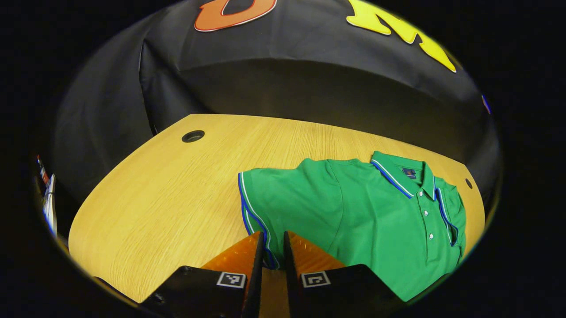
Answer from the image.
> I'd like the distance from the camera to the point at (318,75). Report lengths in centimeters.
23 cm.
> Is it more than 6 cm from the camera to the wooden table at (168,190)? Reply YES or NO.
YES.
> Tell me how much more distant the point at (365,71) is than the green polo shirt at (380,221). Report lengths in centimeters.
6 cm.
